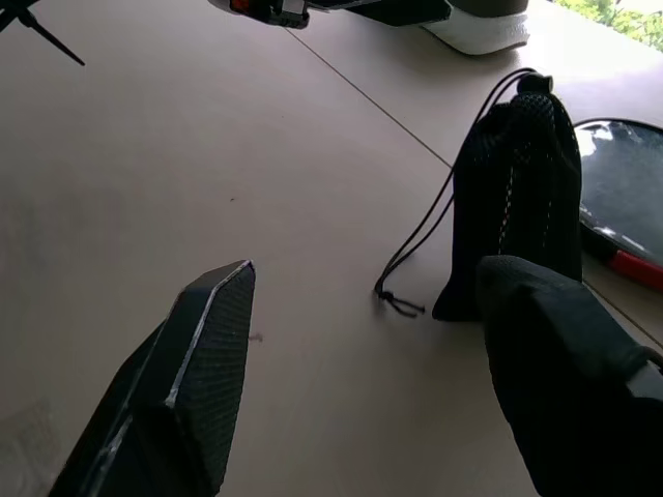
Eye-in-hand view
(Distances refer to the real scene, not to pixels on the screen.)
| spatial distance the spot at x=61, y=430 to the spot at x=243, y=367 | 16.7 centimetres |
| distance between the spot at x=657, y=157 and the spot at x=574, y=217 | 21.9 centimetres |
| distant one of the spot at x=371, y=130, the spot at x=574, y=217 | the spot at x=371, y=130 |
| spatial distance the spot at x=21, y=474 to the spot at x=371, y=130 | 32.6 centimetres |
